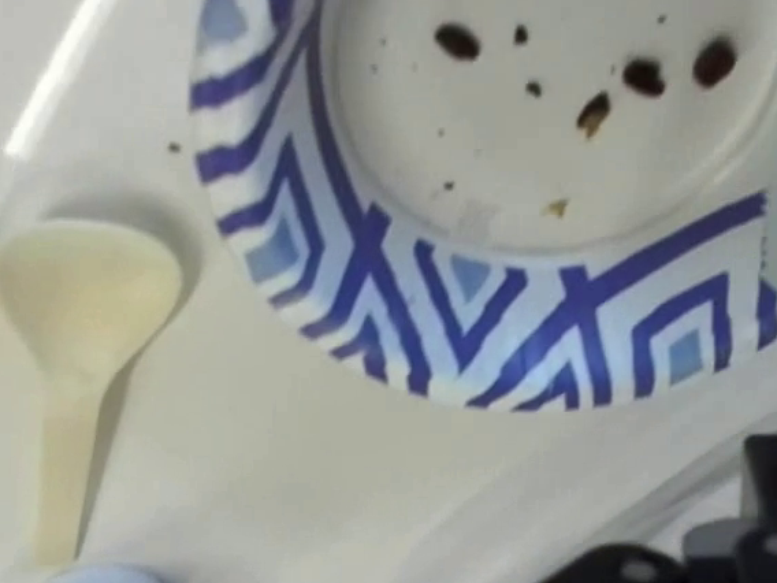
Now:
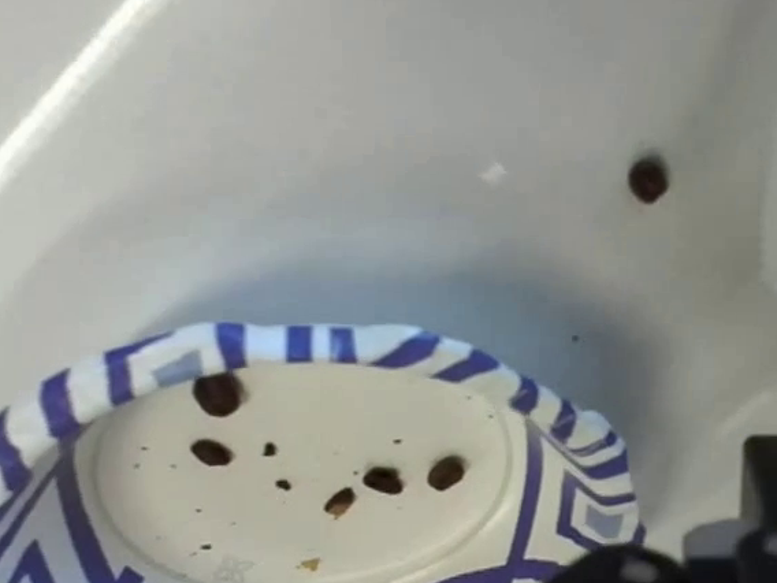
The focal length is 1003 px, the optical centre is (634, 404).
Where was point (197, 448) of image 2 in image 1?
[441, 36]
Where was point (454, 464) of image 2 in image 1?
[724, 50]
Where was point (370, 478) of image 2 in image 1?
[628, 75]
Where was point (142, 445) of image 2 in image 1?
[381, 36]
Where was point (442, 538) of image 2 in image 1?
[705, 158]
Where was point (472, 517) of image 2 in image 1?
[738, 131]
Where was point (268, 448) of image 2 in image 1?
[519, 33]
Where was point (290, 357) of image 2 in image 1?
out of view
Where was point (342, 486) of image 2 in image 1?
[597, 90]
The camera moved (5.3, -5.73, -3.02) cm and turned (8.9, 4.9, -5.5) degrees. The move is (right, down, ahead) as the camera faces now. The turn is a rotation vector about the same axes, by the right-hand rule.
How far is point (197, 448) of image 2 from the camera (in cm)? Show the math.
Same point in image 1: (441, 36)
Lens distortion: small
With the camera's turn undone = (441, 36) rotated by (-8.9, -4.9, 5.5) degrees = (389, 179)
Shift in y = 179 - 448 = -269 px
Pixels from centre = 179 - 404 = -225 px
Depth = (focal length * move down - pixels from centre * move ahead) / shift = (1003 * (-5.73) - (-225) * (-3.02)) / (-269) = (-5747.19 - 679.5) / (-269) = -6426.69 / (-269) = 23.9 cm
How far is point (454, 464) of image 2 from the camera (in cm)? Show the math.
Same point in image 1: (724, 50)
Lens distortion: small
With the camera's turn undone = (724, 50) rotated by (-8.9, -4.9, 5.5) degrees = (661, 224)
Shift in y = 224 - 464 = -240 px
Pixels from centre = 224 - 404 = -180 px
Depth = (focal length * move down - pixels from centre * move ahead) / shift = (1003 * (-5.73) - (-180) * (-3.02)) / (-240) = (-5747.19 - 543.6) / (-240) = -6290.79 / (-240) = 26.2 cm
